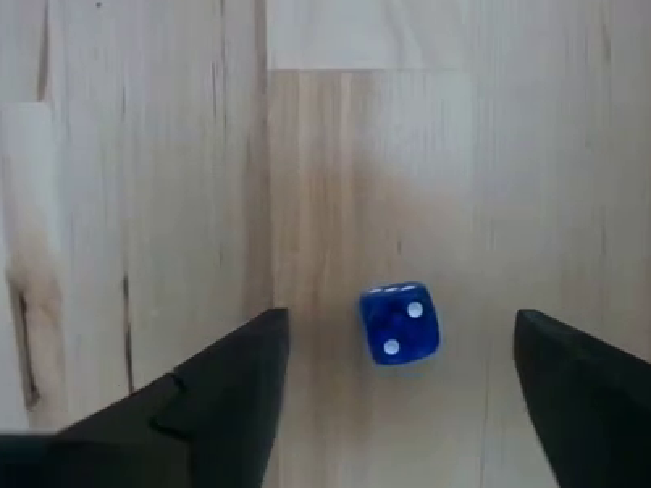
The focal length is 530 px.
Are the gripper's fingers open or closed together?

The gripper's fingers are open, with a wide gap between them.

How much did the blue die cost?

Can't tell from the photo.

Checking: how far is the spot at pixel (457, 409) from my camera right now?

I'd say 11.5 cm.

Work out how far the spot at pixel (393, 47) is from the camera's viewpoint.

It's 11.1 cm away.

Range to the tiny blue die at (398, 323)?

That's 10.1 cm.

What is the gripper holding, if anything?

The gripper isn't holding anything.

